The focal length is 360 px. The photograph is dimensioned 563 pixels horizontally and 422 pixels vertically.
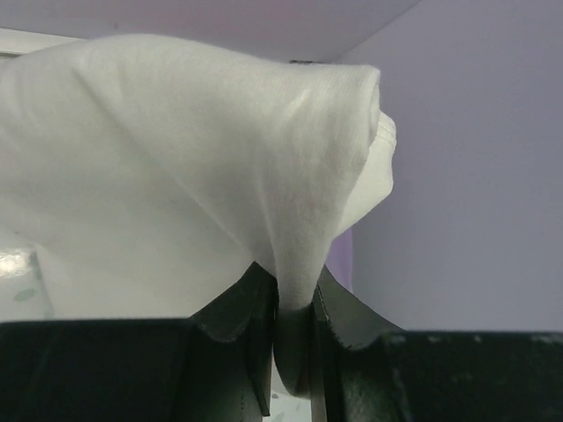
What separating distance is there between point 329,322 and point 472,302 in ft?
1.152

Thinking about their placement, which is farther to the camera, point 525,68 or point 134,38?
point 525,68

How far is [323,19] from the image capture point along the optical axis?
0.384 meters

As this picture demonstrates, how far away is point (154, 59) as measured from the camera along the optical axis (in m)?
0.159

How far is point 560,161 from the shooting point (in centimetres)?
28.9

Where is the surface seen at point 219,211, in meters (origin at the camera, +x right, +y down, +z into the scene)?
(-0.028, 0.000, 0.163)

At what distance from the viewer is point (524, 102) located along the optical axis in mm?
307

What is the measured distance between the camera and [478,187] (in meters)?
0.349

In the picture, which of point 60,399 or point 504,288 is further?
point 504,288

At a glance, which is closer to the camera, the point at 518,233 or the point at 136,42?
the point at 136,42

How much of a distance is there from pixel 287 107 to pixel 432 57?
0.311 metres

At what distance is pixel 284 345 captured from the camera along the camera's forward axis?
0.111 meters

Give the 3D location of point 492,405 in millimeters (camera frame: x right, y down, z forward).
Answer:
(17, 16, 29)

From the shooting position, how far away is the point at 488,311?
1.149ft

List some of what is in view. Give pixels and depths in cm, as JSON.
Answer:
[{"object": "white t-shirt", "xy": [221, 144], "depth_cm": 15.5}]

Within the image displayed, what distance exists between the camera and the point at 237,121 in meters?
0.148

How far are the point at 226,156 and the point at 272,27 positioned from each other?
0.930 ft

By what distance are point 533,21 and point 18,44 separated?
16.78 inches
